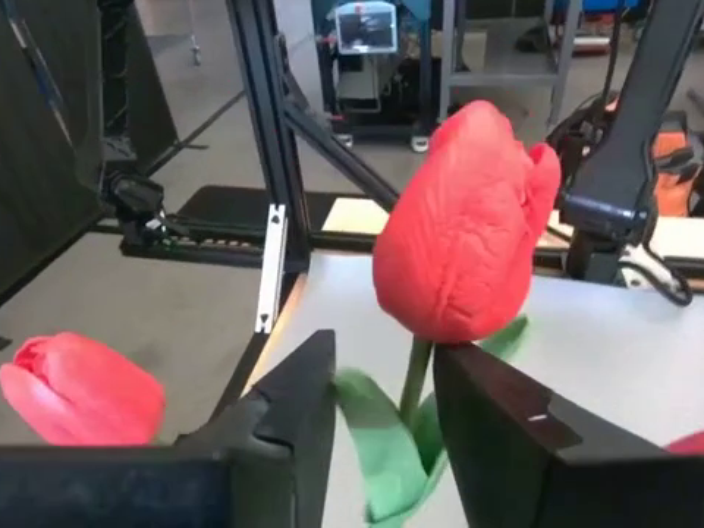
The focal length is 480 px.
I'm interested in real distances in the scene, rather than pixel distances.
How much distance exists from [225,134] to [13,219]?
1.392 m

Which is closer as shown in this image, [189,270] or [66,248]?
[189,270]

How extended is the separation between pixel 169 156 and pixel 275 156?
2608 millimetres

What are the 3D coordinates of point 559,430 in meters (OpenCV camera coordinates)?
(0.027, 0.022, 0.063)

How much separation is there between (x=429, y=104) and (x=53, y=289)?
6.746 ft

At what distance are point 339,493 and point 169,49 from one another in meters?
4.679

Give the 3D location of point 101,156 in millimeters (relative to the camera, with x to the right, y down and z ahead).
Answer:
(-311, -134, 581)

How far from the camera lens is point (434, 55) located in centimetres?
251.8

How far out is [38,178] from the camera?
2.057 m

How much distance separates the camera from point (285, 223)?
1.873ft

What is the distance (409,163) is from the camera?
8.343 feet

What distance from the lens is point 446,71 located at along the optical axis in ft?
8.058

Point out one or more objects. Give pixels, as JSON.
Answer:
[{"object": "green leaf", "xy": [364, 404]}]

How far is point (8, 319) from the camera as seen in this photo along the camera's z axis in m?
1.890

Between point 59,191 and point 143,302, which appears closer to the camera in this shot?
point 143,302

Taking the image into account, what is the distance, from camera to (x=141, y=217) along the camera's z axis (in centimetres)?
65.2

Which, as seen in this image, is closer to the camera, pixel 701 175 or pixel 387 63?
pixel 701 175

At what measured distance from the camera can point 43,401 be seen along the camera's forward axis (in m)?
0.132
